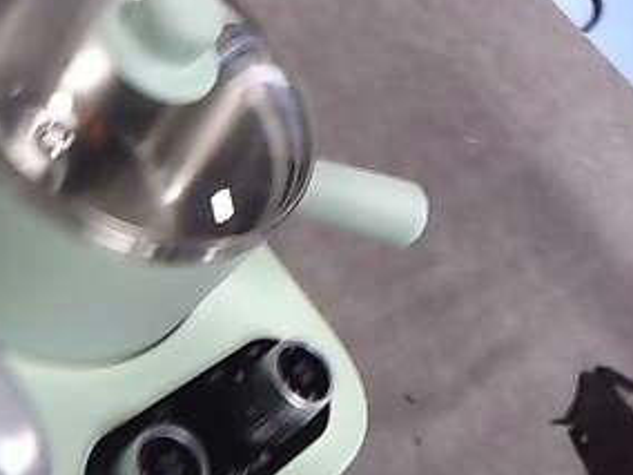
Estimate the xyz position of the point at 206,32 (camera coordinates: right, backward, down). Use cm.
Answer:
(-4.0, -36.4, -7.5)

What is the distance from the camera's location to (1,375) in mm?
304

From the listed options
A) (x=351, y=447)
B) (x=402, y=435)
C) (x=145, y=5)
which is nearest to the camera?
(x=145, y=5)

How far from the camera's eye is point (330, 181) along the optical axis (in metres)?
0.46

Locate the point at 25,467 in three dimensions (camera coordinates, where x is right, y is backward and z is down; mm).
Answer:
(-86, -298, 68)

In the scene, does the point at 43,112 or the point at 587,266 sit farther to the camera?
the point at 587,266

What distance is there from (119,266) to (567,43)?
694mm

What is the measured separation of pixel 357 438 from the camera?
0.47 meters

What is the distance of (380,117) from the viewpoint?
0.72 meters

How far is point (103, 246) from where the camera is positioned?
338 mm

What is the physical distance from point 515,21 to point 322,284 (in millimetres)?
428

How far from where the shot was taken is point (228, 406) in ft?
1.42

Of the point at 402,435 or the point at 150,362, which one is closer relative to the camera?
the point at 150,362

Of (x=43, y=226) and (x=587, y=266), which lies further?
(x=587, y=266)

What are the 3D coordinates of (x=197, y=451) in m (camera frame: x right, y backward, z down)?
(-0.046, -0.390, 0.081)

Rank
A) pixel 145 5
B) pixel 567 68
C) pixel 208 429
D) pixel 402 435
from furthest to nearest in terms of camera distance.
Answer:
pixel 567 68, pixel 402 435, pixel 208 429, pixel 145 5

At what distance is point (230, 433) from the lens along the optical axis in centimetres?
42.6

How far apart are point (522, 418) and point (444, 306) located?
0.257 feet

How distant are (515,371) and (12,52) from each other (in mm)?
399

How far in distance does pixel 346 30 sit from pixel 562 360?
281mm

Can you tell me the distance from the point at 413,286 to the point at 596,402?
20.39 inches

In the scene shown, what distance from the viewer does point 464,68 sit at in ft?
2.69

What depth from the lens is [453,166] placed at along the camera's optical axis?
2.412 ft
